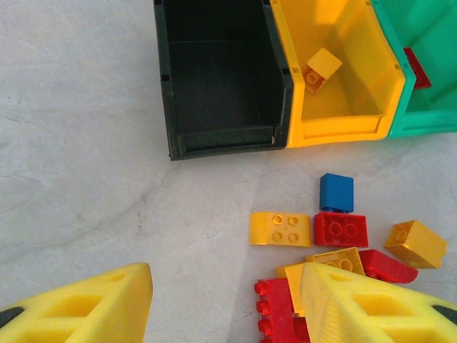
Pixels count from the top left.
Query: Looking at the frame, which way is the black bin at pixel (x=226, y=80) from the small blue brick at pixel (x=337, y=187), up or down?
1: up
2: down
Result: 1
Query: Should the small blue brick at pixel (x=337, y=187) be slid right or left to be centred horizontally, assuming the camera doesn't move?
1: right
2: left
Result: 2
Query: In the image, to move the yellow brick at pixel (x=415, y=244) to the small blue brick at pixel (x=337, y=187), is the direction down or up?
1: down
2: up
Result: 2
